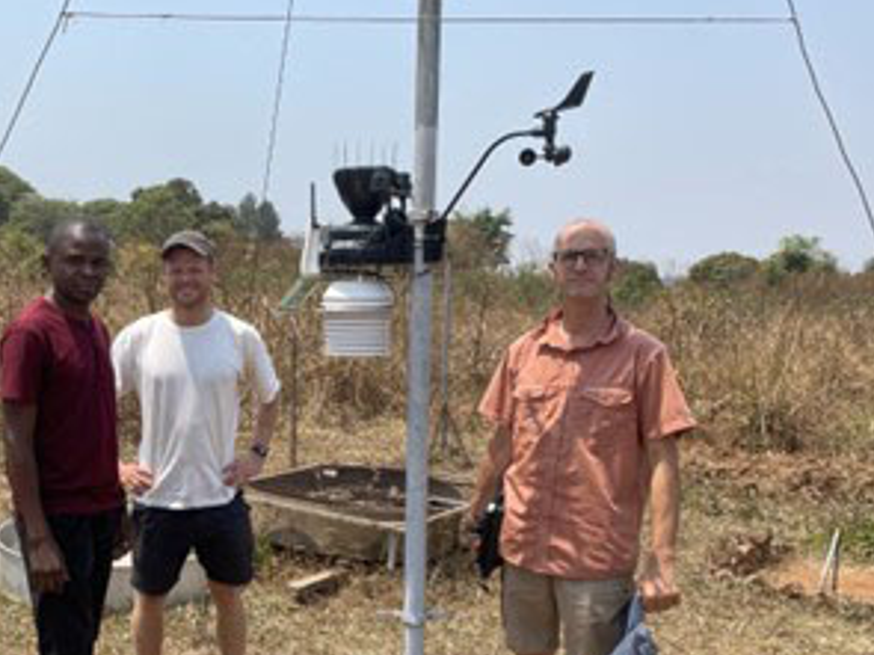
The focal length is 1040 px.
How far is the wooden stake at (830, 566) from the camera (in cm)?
521.1
